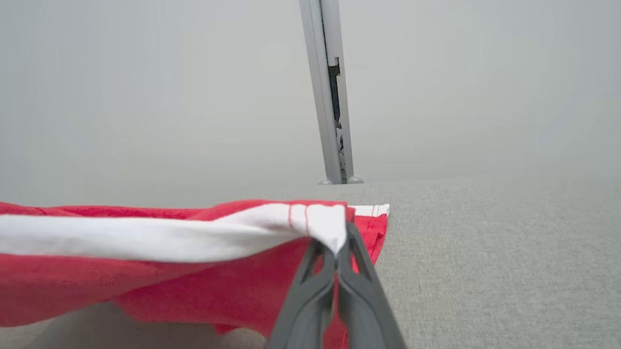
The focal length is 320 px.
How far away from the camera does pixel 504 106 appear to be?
62.3 centimetres

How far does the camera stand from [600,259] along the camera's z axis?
23.9 centimetres

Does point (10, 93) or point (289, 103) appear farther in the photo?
point (10, 93)

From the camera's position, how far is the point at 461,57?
0.604 meters

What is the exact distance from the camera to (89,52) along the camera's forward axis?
71.1cm

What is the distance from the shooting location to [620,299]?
202 millimetres

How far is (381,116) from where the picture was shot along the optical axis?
26.76 inches

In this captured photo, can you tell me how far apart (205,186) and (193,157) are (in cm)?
7.4

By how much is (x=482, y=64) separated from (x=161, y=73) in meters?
0.646

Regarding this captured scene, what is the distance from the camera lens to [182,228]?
11.4cm

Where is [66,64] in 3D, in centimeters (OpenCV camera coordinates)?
(-52.6, -23.5, 73.0)

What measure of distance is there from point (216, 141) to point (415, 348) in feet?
2.149

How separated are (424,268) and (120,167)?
806mm

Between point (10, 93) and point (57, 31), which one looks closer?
point (57, 31)

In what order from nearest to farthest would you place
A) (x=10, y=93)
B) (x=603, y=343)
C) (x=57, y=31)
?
(x=603, y=343) < (x=57, y=31) < (x=10, y=93)

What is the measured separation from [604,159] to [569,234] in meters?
0.520

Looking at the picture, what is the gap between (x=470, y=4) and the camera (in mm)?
566

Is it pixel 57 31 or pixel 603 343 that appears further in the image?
pixel 57 31

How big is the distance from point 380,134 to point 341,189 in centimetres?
31.5

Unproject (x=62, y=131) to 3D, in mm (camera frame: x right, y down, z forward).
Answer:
(-593, -101, 802)

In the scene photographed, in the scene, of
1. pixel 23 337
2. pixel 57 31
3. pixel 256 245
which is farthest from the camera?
pixel 57 31

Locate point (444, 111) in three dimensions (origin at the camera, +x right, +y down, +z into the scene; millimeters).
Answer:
(273, -130, 650)

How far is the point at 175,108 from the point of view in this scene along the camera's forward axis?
0.735 meters
